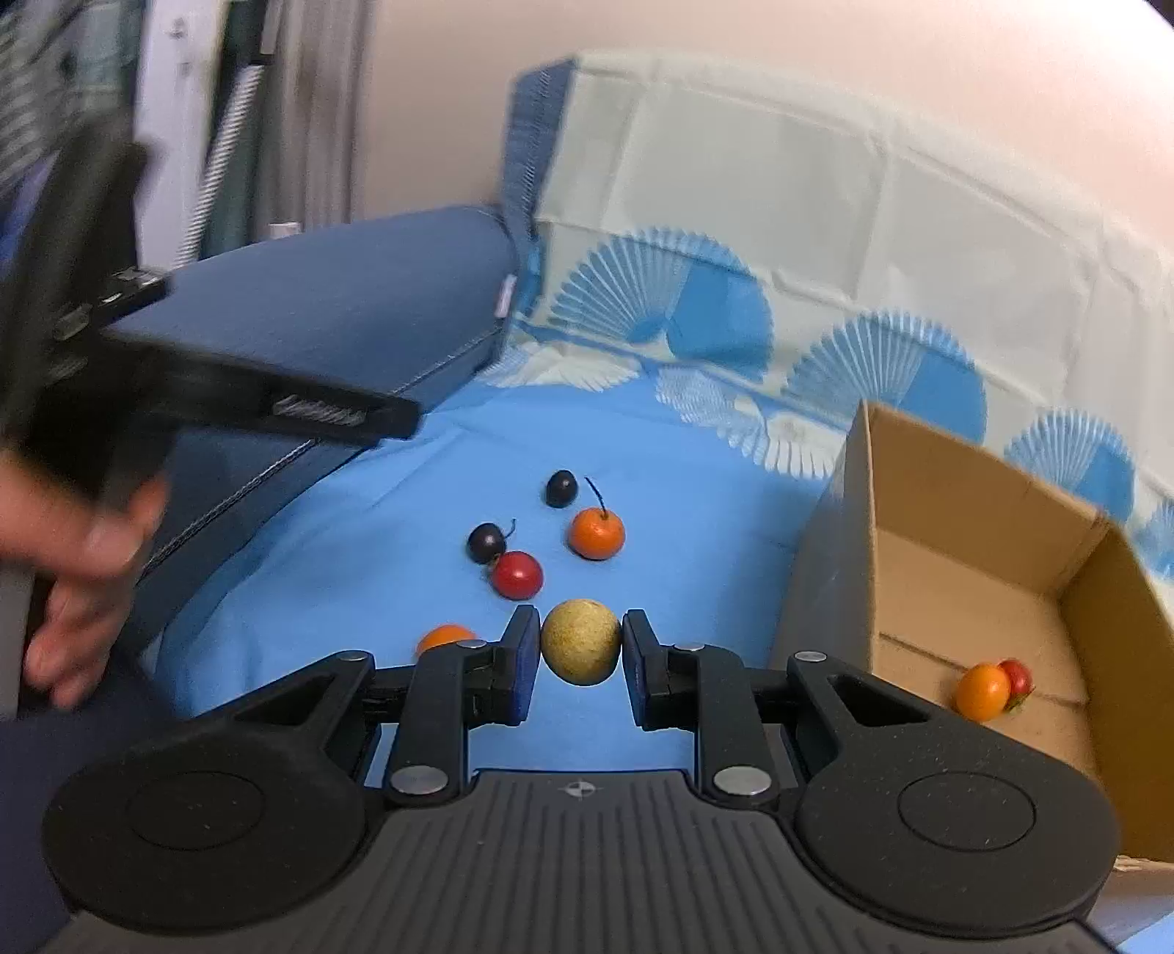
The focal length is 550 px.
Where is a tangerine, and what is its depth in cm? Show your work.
Location: (596, 533)
Endpoints: (577, 514), (624, 531)
Size in the image = √((624 − 577)² + (531 − 514)²) = 50 px
True size ≈ 3.6 cm
Depth = focal length × true size / size in the image = 550 × 3.6 / 50 = 39.6 cm
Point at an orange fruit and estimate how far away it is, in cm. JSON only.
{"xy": [982, 690], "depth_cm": 26.2}
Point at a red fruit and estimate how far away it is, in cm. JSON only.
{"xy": [518, 574], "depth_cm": 34.3}
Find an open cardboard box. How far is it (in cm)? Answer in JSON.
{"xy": [969, 580], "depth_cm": 38.8}
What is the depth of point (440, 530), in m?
0.396
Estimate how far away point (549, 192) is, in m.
0.619
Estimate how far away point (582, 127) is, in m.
0.580
